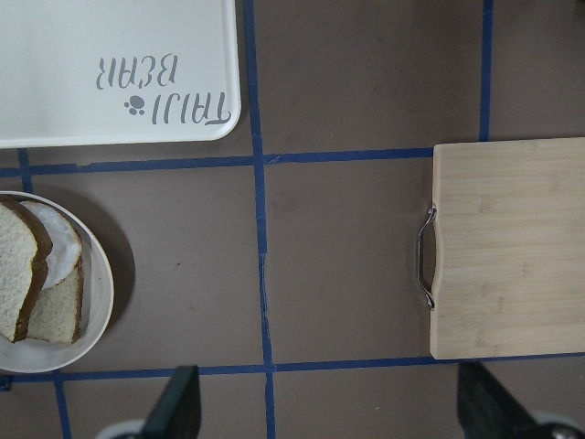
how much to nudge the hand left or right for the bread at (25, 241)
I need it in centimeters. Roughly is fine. 27 cm to the left, approximately.
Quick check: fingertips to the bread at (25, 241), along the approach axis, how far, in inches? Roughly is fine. 10 in or so.
